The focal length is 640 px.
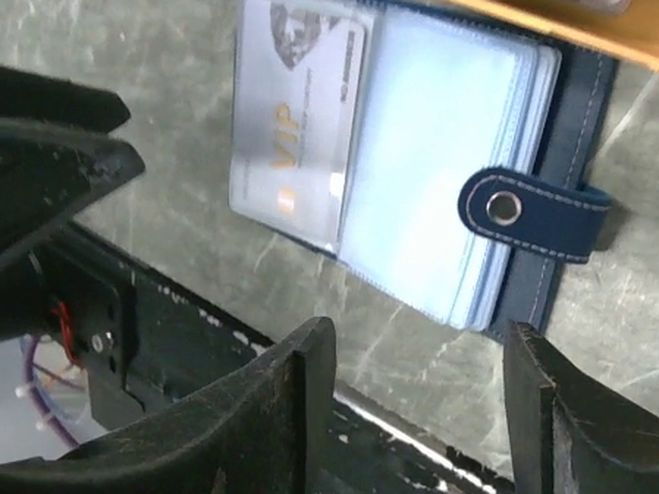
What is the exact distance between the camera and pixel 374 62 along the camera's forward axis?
8.74 inches

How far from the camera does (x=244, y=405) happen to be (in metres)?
0.097

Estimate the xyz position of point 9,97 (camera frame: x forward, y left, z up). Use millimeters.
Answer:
(259, 116, 55)

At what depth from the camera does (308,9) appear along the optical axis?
0.236 metres

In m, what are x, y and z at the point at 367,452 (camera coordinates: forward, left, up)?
(0.279, -0.017, -0.090)

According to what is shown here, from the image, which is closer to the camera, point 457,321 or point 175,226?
point 457,321

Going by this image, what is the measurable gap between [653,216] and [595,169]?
0.023 meters

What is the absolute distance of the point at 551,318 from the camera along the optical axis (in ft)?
0.665

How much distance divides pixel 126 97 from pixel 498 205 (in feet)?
0.802

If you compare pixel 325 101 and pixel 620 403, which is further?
pixel 325 101

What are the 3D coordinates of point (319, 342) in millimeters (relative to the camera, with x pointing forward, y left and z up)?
(142, 2, -21)

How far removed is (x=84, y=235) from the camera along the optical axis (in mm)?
419

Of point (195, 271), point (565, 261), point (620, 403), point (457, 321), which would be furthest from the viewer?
point (195, 271)

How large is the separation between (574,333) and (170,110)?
0.225 metres

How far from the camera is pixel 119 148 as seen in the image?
22.4 cm

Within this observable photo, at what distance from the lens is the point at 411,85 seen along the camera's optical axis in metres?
0.210

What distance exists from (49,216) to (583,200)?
0.169 m

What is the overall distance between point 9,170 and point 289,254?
4.43 inches

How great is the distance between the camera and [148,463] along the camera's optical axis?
0.074 m

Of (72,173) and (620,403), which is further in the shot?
(72,173)

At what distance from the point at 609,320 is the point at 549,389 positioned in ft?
0.351

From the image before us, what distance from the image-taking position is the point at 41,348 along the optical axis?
0.491m

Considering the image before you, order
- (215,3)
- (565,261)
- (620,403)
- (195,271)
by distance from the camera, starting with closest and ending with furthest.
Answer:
(620,403)
(565,261)
(215,3)
(195,271)
